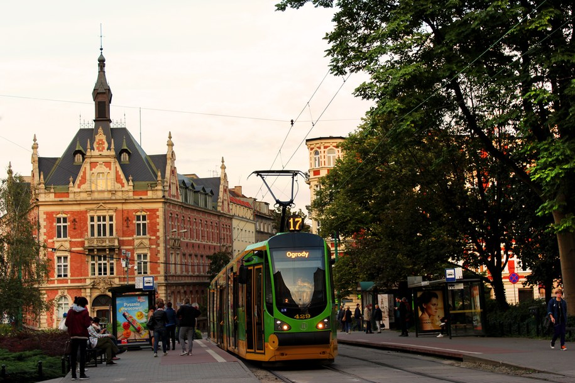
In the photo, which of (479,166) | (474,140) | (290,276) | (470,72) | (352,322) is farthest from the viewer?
(352,322)

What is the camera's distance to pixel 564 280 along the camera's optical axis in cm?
2723

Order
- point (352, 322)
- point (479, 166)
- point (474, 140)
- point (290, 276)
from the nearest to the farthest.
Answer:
point (290, 276) → point (474, 140) → point (479, 166) → point (352, 322)

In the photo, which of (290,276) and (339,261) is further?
(339,261)

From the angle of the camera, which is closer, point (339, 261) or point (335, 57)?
point (335, 57)

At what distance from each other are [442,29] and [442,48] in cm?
81

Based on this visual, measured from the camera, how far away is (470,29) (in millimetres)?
24812

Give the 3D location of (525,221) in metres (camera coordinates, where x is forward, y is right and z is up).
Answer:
(35.28, 9.80, -1.22)

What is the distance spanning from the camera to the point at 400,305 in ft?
120

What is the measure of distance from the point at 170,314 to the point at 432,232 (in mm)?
17784

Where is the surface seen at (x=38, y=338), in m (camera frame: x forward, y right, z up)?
(28.14, -8.21, -4.82)

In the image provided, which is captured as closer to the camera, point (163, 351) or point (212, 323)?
point (163, 351)

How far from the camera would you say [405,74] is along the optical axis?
2534 cm

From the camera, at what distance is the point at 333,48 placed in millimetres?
28203

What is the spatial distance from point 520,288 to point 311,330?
5430 centimetres

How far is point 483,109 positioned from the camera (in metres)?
28.8

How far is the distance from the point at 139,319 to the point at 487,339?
501 inches

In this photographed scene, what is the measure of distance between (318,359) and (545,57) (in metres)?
10.8

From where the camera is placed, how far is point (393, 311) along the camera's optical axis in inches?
1820

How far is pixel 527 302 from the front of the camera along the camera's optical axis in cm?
3222

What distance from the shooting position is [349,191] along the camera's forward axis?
174 feet

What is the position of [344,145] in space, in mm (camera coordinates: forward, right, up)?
(58406, 3907, 3134)

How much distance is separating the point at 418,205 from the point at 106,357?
2198cm
